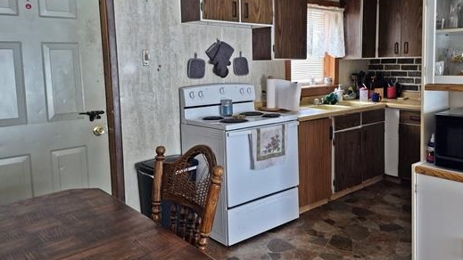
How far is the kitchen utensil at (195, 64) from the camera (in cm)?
333.2
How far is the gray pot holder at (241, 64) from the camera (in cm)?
358.4
